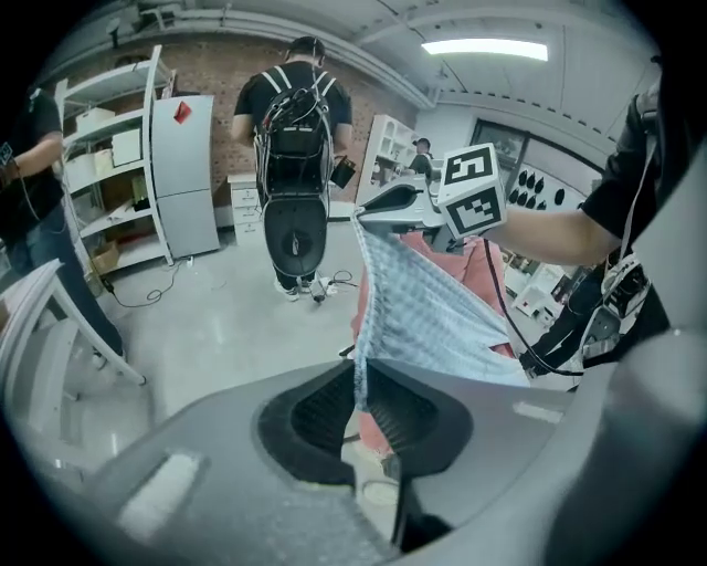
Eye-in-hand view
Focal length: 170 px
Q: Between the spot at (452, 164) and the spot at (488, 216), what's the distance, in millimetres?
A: Approximately 72 millimetres.
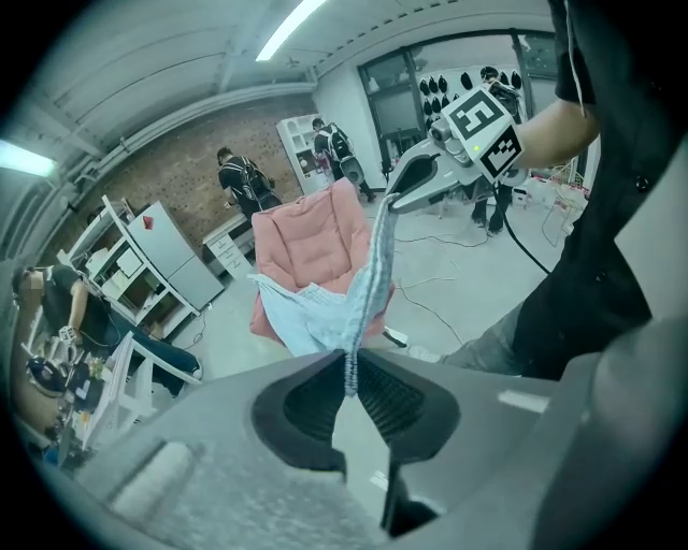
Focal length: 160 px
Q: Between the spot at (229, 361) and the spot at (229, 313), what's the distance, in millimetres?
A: Approximately 664 millimetres.
